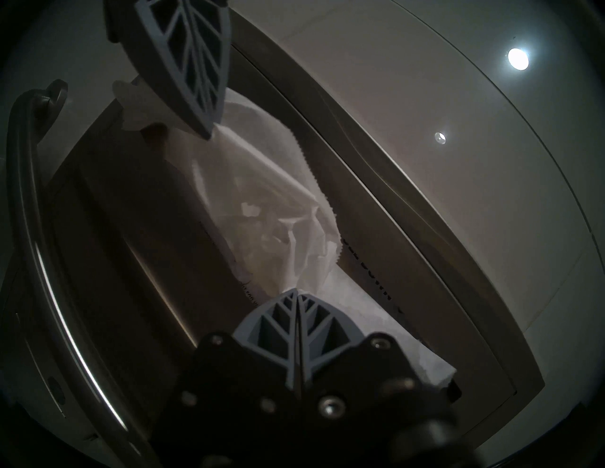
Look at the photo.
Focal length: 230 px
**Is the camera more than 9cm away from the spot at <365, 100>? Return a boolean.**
True

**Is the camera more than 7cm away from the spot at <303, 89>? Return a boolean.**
True

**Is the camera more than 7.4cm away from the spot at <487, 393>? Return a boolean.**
True

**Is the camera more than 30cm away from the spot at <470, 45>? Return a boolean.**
False

